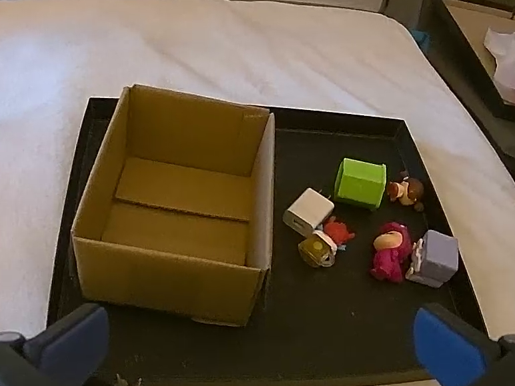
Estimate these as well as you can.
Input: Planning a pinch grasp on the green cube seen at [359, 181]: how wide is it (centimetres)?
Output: About 5.4cm
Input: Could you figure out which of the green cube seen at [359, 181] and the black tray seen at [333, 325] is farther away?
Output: The green cube
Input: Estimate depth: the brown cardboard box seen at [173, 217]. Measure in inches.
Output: About 19.3in
